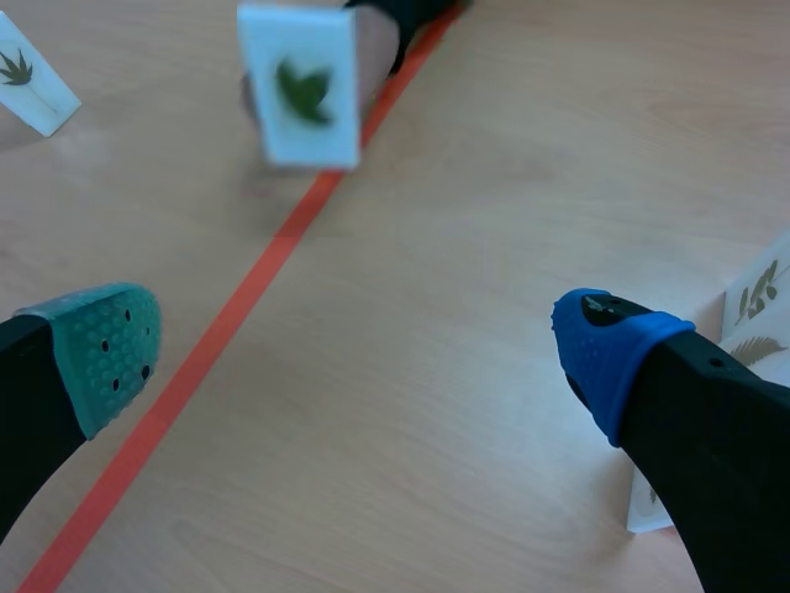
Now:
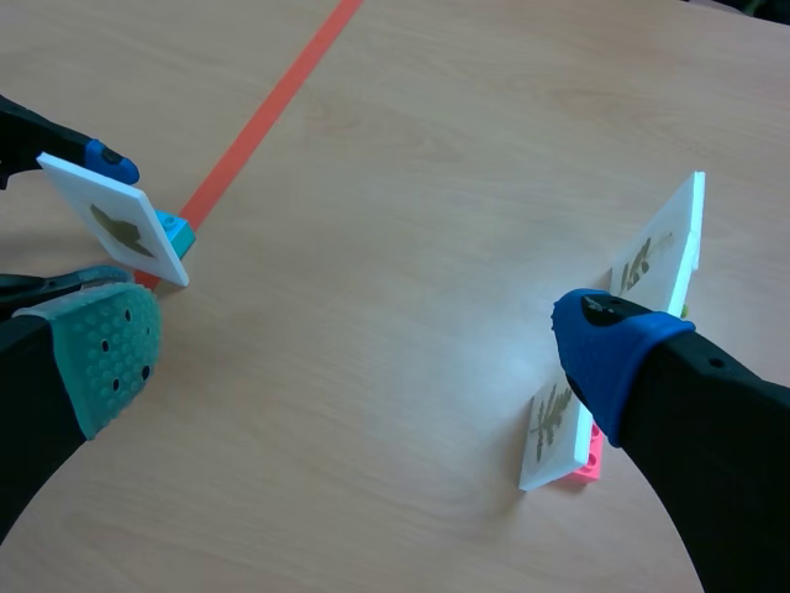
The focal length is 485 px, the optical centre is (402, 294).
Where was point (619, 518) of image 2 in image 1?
hidden
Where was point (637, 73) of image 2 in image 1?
[747, 81]
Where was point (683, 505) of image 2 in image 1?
on the gripper
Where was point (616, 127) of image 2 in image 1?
[724, 140]
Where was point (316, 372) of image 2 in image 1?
[409, 395]
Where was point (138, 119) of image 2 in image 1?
[239, 146]
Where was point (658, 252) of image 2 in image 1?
[786, 277]
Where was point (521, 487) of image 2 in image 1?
[630, 528]
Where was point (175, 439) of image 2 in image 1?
[272, 456]
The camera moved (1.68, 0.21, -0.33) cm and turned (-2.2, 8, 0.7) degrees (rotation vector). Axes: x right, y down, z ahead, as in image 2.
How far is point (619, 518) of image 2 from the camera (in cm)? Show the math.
Same point in image 1: hidden, so can't triangulate
Estimated depth ≈ 26.9 cm
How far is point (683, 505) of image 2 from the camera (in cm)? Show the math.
Same point in image 1: it moves with the camera, so can't triangulate
Estimated depth ≈ 8.0 cm
